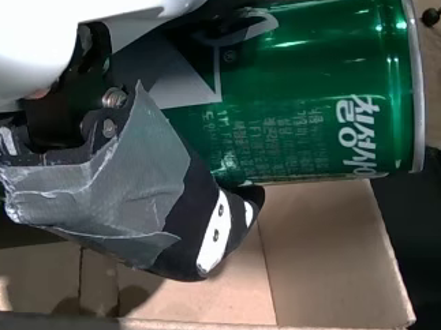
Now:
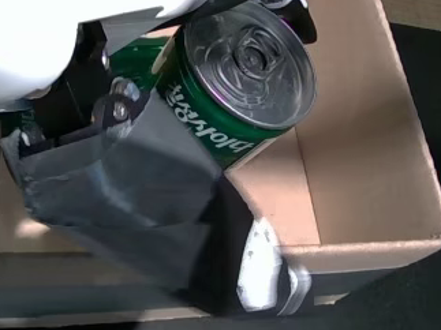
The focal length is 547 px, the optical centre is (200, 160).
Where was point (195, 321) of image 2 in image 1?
out of view
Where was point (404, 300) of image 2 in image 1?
out of view
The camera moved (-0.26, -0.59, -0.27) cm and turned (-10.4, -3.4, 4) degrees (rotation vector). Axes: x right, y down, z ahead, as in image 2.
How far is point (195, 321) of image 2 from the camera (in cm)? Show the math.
Match in image 1: out of view, so can't triangulate
Depth: about 27.6 cm
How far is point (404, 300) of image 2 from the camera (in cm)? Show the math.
Match in image 1: out of view, so can't triangulate
Depth: about 32.1 cm
